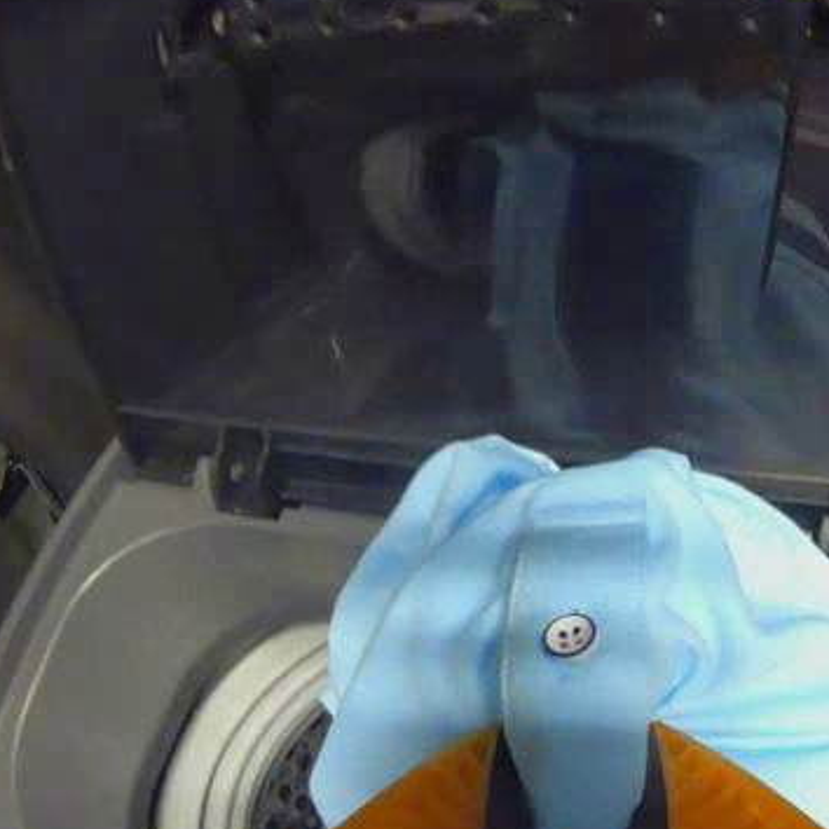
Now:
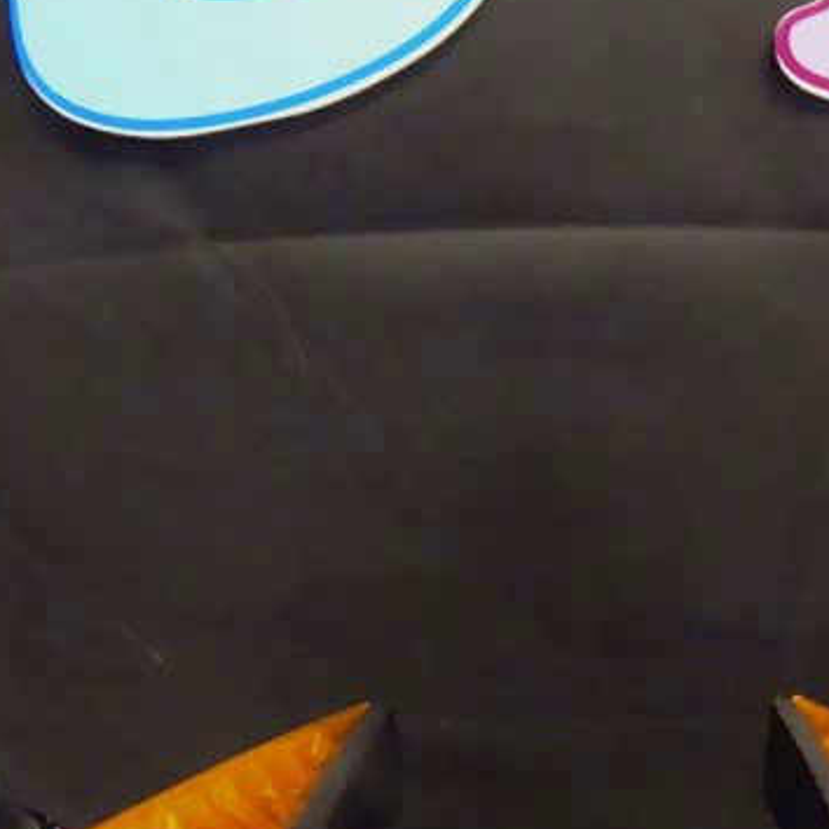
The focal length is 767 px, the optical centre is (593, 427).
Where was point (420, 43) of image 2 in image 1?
out of view
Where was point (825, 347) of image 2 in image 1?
out of view
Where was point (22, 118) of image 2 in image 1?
out of view
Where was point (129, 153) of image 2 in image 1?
out of view
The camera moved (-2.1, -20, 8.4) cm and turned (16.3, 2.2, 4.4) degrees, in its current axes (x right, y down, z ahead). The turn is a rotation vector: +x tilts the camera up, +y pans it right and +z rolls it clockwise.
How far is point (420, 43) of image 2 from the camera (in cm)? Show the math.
Same point in image 1: out of view, so can't triangulate
Estimated depth: about 29.8 cm
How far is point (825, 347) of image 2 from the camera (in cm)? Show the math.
Same point in image 1: out of view, so can't triangulate
Estimated depth: about 37.1 cm
